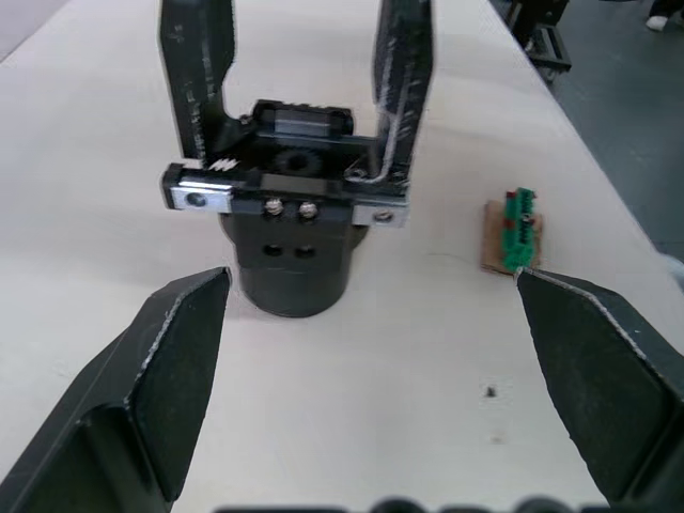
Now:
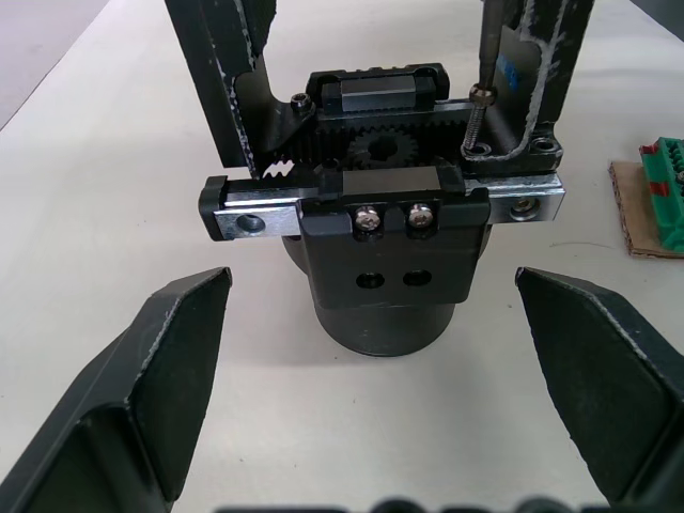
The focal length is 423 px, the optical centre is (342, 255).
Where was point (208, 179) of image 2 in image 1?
[171, 164]
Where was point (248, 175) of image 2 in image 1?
[199, 166]
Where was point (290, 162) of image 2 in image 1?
[230, 162]
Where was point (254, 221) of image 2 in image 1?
[199, 199]
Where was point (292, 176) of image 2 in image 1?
[230, 172]
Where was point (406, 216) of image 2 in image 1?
[298, 208]
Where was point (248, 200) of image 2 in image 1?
[196, 183]
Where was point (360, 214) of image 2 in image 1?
[268, 203]
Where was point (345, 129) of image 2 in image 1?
[274, 145]
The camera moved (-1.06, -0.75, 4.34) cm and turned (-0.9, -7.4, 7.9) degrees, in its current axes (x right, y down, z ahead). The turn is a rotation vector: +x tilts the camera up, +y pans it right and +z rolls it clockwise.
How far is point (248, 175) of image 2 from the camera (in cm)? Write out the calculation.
Same point in image 1: (199, 166)
Lens distortion: small
With the camera's turn undone = (199, 166) rotated by (0.9, 7.4, -7.9) degrees = (246, 179)
Parallax in y = 179 - 175 = 4 px, too small to triangulate
Depth by eye: about 17.5 cm
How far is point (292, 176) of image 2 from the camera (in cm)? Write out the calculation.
Same point in image 1: (230, 172)
Lens distortion: small
With the camera's turn undone = (230, 172) rotated by (0.9, 7.4, -7.9) degrees = (276, 180)
Parallax in x = 276 - 292 = -16 px
Pixels from centre = 276 - 342 = -66 px
Depth = (focal length * move right - pixels from centre * move ahead) / parallax = (423 * (-1.06) - (-66) * 4.34) / (-16) = (-448.38 - (-286.44)) / (-16) = -161.94 / (-16) = 10.1 cm
